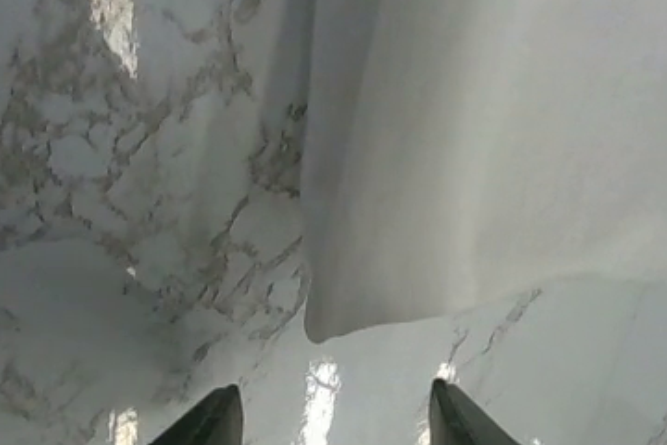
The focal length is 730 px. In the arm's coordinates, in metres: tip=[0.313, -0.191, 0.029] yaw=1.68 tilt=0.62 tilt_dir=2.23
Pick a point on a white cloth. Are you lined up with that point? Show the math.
White cloth: at (591, 69)
Going straight down, the gripper lands at: (284, 353)
Error right in the image: about 0.062 m
Error up in the image: about 0.059 m
Image right, in the arm's axes = (cos(yaw), sin(yaw)) = (cos(1.68), sin(1.68)) = (-0.109, 0.994)
Image up, in the arm's axes = (-sin(yaw), cos(yaw)) = (-0.994, -0.109)
Move = error right * image right + error up * image up = 0.062 * (-0.109, 0.994) + 0.059 * (-0.994, -0.109) = (-0.065, 0.055) m
Target = tip + move = (0.313, -0.191) + (-0.065, 0.055) = (0.248, -0.136) m
Length of the move = sqrt((-0.065)^2 + 0.055^2) = 0.085 m
Lined up (within 0.02 m)? 0.085 >= 0.02, so no
